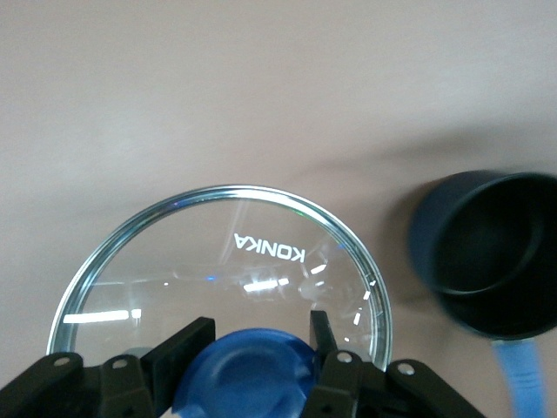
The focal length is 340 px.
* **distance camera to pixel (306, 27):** 36cm
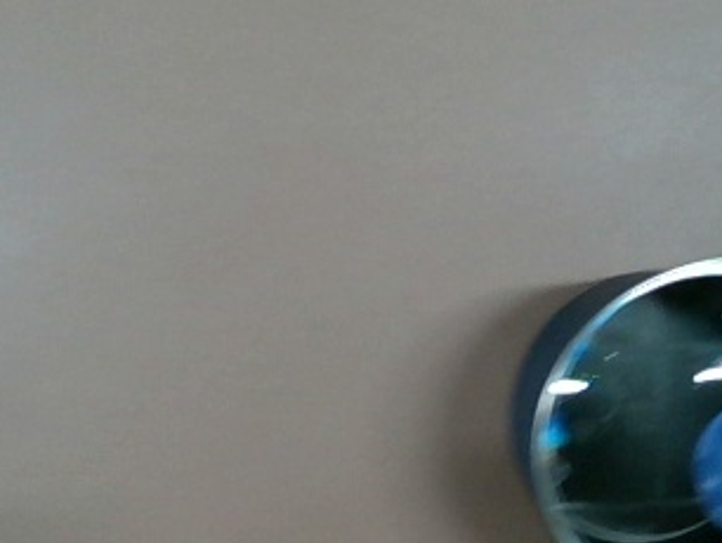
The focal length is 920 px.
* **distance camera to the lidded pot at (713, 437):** 39cm
